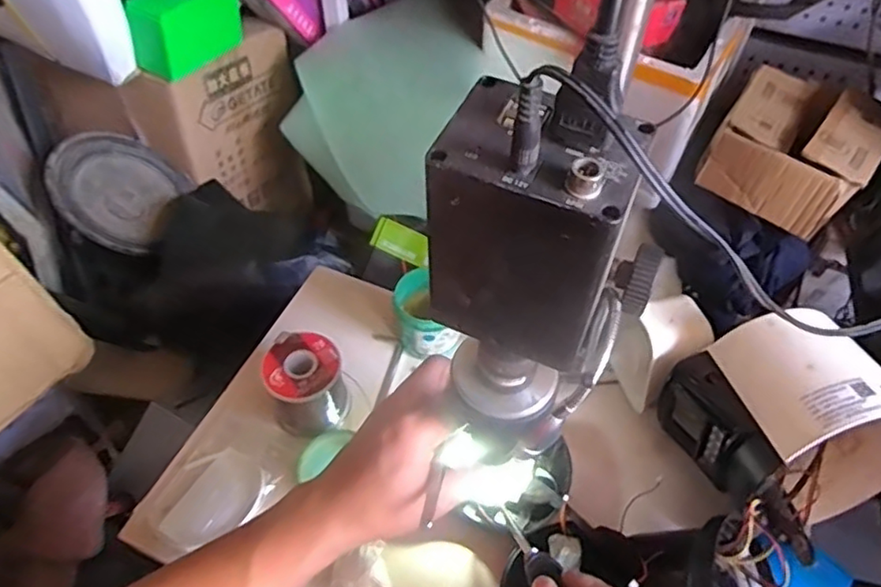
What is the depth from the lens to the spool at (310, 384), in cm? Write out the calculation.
Edge pixels: (305, 331), (305, 437)
True size across the line of sight ≈ 9.0 cm
Size in pixels = 437 - 331 = 106 px
Focal length ≈ 630 px
Depth = focal length * true size / size in pixels = 630 * 9.0 / 106 = 53.5 cm
